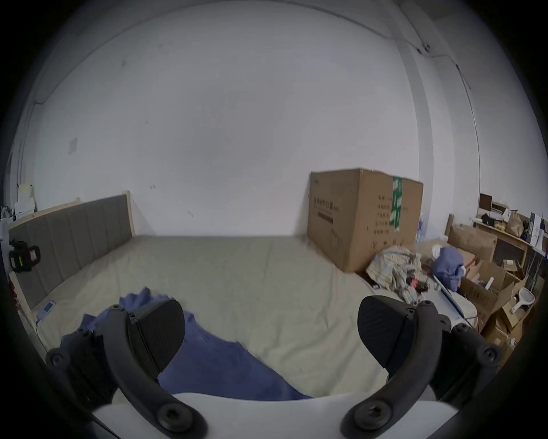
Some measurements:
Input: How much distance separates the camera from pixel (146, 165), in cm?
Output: 97.1
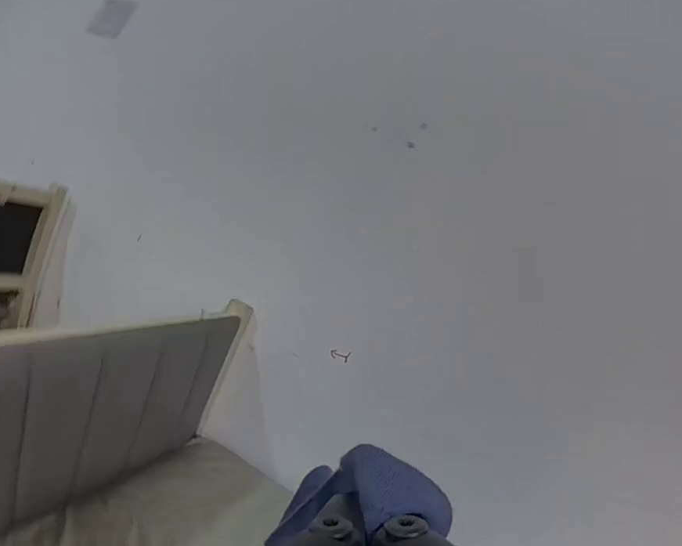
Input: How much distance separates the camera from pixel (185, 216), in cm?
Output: 125.6
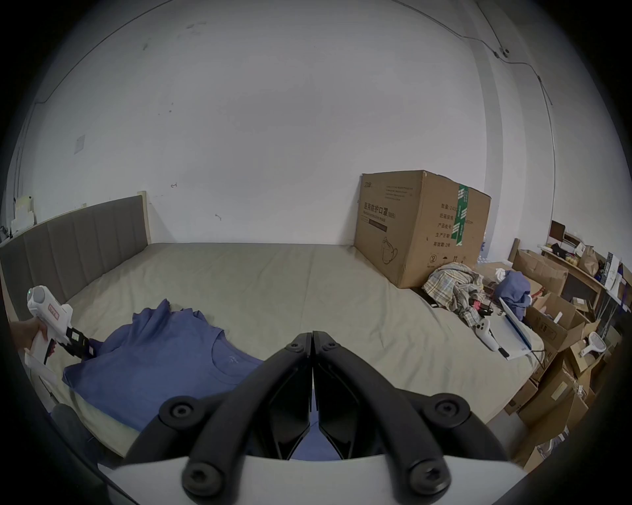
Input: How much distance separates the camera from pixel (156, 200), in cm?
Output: 96.7
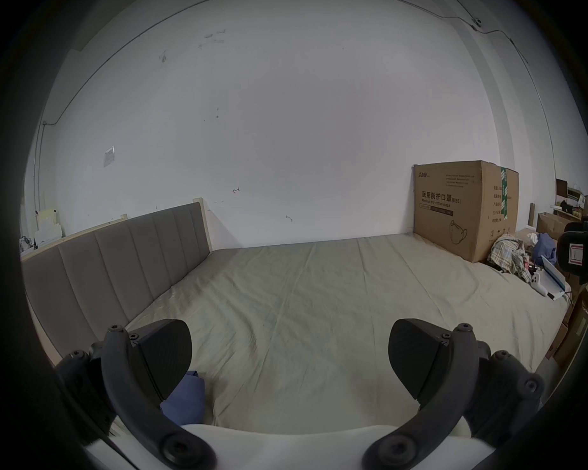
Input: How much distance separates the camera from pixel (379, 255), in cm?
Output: 85.9
